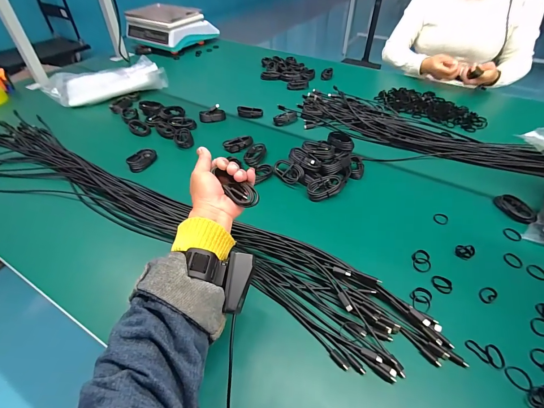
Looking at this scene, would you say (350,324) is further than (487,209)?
No

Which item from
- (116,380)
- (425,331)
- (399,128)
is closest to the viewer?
(116,380)

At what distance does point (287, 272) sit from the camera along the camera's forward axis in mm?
459

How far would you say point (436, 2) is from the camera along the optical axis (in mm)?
1104

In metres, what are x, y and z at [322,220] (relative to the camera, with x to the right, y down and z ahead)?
(0.100, 0.034, 0.574)

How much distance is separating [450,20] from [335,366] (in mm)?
1311

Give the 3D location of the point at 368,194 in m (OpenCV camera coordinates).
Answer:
(0.207, -0.020, 0.613)

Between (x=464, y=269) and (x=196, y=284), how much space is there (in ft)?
1.436

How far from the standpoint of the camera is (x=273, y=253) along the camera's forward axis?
0.498 meters

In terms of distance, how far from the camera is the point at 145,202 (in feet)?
1.817

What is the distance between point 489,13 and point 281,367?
1361mm

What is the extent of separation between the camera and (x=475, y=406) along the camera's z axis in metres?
0.336

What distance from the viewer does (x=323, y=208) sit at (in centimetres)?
59.0

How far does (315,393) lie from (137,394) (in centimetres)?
21.1

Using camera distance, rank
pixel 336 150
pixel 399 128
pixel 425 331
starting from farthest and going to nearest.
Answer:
pixel 399 128, pixel 336 150, pixel 425 331

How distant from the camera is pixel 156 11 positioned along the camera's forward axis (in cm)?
141.0

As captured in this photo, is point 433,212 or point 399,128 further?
point 399,128

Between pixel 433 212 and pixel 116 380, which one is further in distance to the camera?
pixel 433 212

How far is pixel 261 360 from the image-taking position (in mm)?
371

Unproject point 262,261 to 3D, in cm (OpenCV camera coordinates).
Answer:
(-1.5, 9.3, 46.4)

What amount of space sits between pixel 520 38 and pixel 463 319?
1.184m

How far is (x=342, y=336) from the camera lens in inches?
15.26

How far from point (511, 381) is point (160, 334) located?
42.3 centimetres
